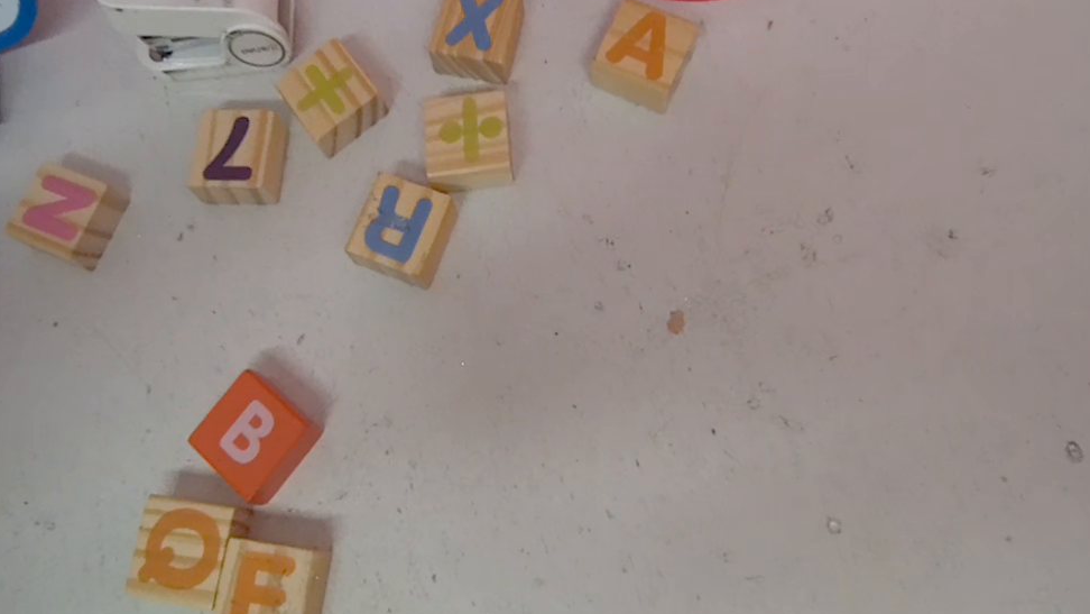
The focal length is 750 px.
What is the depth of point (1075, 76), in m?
0.274
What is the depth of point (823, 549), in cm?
23.7
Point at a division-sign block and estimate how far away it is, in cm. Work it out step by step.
Position in the image: (63, 219)
Edge pixels: (25, 195), (113, 234)
Size in pixels = √((113 − 25)² + (234 − 195)²) = 96 px
True size ≈ 3.5 cm
Depth = focal length × true size ÷ size in pixels = 750 × 3.5 ÷ 96 = 27.3 cm
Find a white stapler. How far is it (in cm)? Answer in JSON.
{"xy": [204, 12], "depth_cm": 27.6}
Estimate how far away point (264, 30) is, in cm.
28.5
